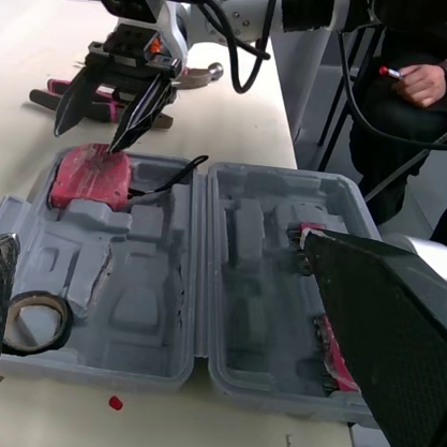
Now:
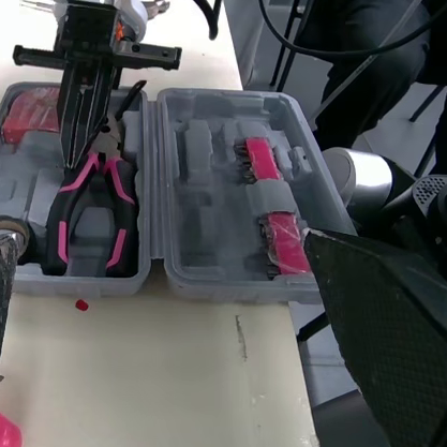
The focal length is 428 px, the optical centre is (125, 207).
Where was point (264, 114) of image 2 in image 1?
[320, 195]
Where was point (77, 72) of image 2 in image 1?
moved
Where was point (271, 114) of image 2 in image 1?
[328, 196]
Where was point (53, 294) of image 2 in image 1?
[86, 384]
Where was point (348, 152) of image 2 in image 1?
[411, 240]
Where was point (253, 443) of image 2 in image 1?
out of view
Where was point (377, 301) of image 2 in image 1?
on the gripper
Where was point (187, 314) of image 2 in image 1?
[230, 425]
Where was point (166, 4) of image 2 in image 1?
[219, 72]
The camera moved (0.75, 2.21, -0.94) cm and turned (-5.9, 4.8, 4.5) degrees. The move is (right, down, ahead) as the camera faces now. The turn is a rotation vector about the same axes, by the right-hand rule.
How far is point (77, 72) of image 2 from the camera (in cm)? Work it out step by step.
In image 1: it moved, so can't triangulate
Estimated depth ≈ 27.4 cm
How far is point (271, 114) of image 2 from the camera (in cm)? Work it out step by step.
In image 1: (328, 196)
Lens distortion: small
Without the rotation = (328, 196) rotated by (5.9, -4.8, -4.5) degrees = (284, 139)
Parallax in y = 139 - 114 = 25 px
Pixels from centre = 139 - 207 = -68 px
Depth = (focal length · move down - pixels from centre · move ahead) / parallax = (428 · 2.21 - (-68) · (-0.94)) / 25 = (945.88 - 63.92) / 25 = 881.96 / 25 = 35.3 cm
